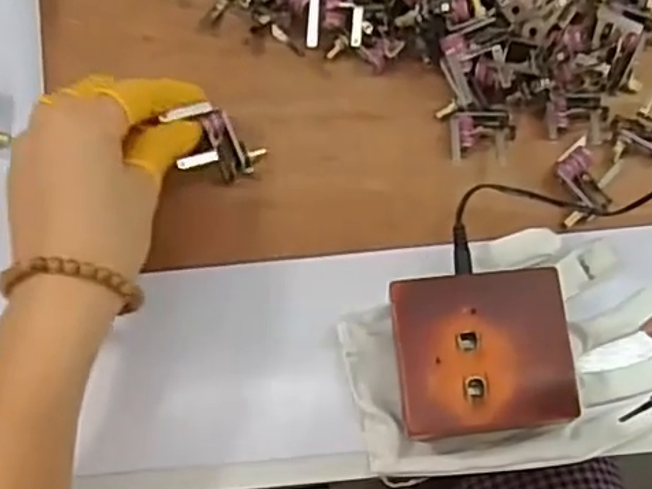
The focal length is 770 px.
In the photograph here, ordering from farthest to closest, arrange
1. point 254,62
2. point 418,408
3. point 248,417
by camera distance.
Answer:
point 254,62
point 248,417
point 418,408

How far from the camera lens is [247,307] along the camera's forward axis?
41.2cm

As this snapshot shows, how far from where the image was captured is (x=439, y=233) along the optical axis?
40.8cm

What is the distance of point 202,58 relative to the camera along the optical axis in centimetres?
45.3

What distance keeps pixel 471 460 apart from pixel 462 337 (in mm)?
64

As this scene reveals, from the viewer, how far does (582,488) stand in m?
0.510

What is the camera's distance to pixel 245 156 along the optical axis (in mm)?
421

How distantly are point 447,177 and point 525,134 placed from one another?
53 mm

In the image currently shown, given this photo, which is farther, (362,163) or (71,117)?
(362,163)

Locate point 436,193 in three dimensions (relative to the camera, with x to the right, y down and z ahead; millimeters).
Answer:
(60, -26, 419)

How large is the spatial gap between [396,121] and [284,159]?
0.065 meters

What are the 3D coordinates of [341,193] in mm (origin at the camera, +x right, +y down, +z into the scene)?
(10, -25, 424)

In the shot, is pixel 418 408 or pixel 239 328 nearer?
pixel 418 408

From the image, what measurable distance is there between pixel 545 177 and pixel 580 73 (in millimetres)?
60

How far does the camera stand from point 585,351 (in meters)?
0.387

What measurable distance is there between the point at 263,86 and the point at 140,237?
125 millimetres

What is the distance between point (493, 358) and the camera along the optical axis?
0.357m

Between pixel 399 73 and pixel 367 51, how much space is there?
0.84 inches

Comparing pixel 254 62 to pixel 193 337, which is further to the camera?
pixel 254 62

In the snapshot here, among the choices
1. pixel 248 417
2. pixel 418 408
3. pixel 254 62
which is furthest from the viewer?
pixel 254 62

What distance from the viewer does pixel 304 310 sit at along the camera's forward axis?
0.410 m

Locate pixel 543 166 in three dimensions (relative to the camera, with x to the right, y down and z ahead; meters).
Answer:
(0.121, -0.042, 0.428)

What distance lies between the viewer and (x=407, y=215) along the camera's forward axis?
0.415 metres
